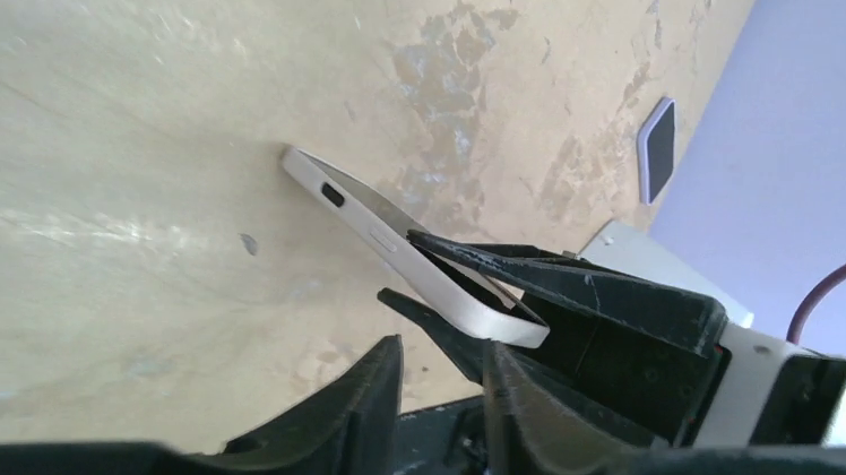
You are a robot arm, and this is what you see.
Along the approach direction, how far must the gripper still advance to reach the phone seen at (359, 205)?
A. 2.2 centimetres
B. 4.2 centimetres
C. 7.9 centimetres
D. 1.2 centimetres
C.
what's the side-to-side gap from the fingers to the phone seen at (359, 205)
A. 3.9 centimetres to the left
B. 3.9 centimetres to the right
A.
